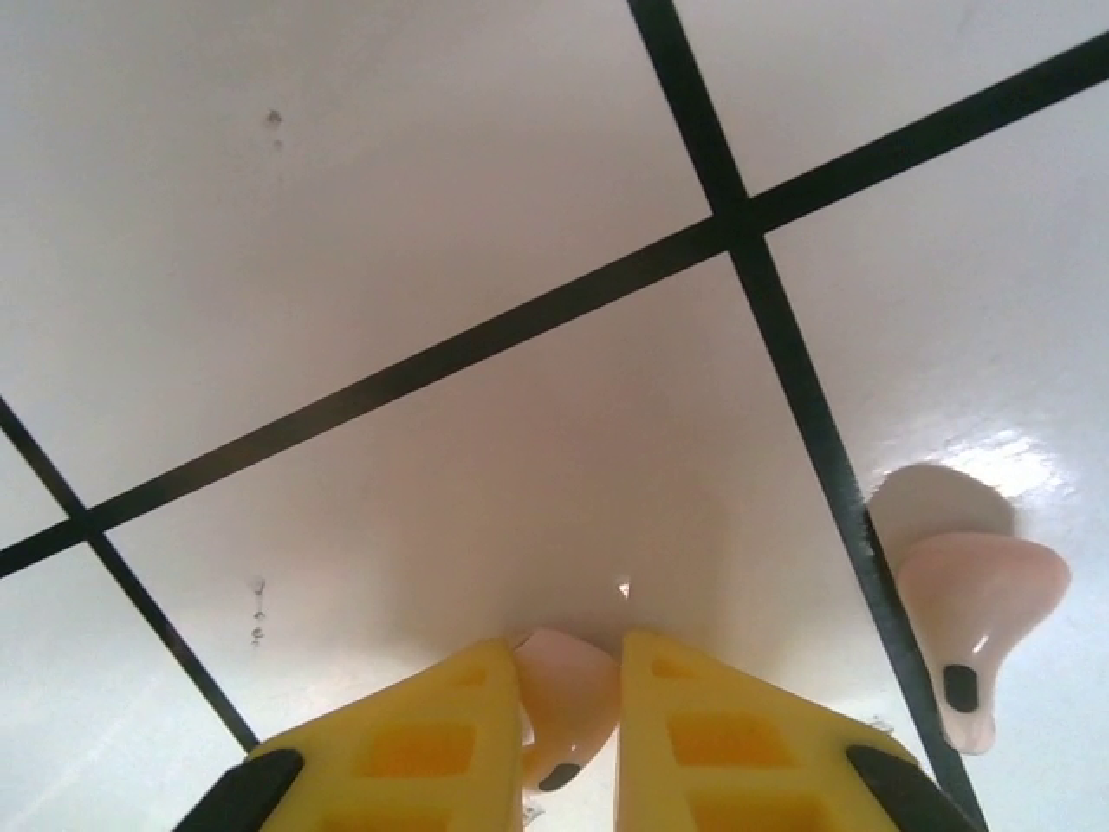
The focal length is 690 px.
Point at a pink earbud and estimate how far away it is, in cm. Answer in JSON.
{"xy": [569, 690], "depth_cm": 8.7}
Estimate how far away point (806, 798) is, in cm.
5.7
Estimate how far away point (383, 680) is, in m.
0.102
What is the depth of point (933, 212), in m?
0.068
